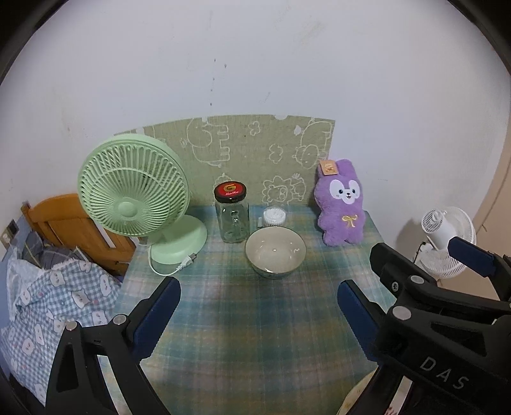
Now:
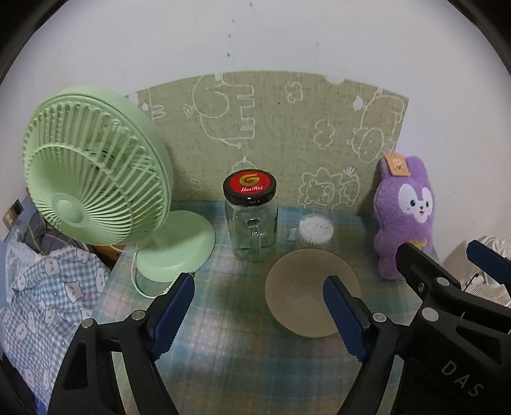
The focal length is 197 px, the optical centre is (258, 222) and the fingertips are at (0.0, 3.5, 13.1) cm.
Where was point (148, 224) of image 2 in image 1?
[174, 216]
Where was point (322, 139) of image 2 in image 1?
[274, 157]
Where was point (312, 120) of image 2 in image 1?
[267, 145]
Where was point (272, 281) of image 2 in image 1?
[250, 247]
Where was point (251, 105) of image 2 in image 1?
[226, 138]
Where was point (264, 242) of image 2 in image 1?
[242, 227]
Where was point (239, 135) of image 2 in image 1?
[219, 158]
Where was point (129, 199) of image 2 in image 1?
[169, 196]
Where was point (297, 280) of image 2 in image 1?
[267, 245]
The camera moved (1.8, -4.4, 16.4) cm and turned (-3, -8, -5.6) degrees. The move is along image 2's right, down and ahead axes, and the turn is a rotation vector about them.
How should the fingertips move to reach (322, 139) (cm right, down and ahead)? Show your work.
Same point in image 1: (274, 157)
Lens distortion: too large to triangulate
Estimated depth ≈ 30.1 cm
Right of the camera ≈ 10.9 cm
Down from the camera ≈ -14.1 cm
Offset = (right, down, depth) − fingertips = (10.9, -14.1, 30.1) − (0.0, 3.5, 13.1) = (10.9, -17.6, 17.0) cm
Is that point where the fingertips would close? no
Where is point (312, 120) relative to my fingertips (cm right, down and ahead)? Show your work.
Same point in image 1: (267, 145)
Lens distortion: too large to triangulate
Estimated depth ≈ 27.9 cm
Right of the camera ≈ 8.8 cm
Down from the camera ≈ -16.6 cm
Offset = (right, down, depth) − fingertips = (8.8, -16.6, 27.9) − (0.0, 3.5, 13.1) = (8.8, -20.1, 14.8) cm
Is that point where the fingertips would close? no
